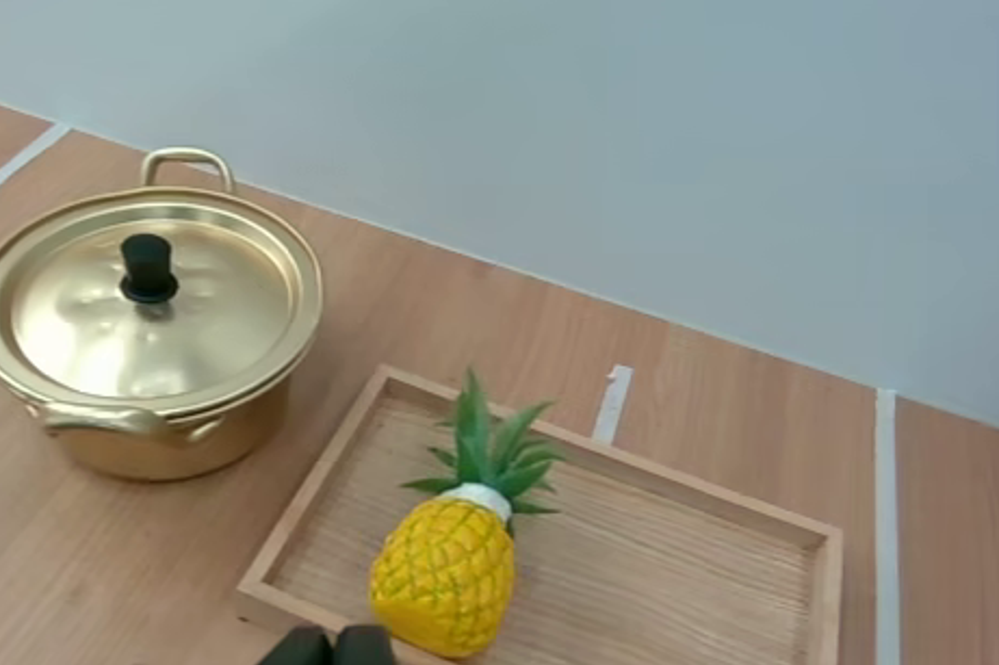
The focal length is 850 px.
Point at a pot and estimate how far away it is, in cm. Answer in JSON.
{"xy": [161, 442], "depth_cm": 37.1}
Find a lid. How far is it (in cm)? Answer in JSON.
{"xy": [228, 302], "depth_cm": 41.7}
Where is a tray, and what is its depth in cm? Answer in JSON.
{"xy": [666, 601], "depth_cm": 40.9}
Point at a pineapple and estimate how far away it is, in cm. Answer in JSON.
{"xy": [447, 568], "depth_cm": 34.1}
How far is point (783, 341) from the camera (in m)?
0.542
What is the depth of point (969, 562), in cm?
45.5
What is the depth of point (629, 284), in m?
0.554
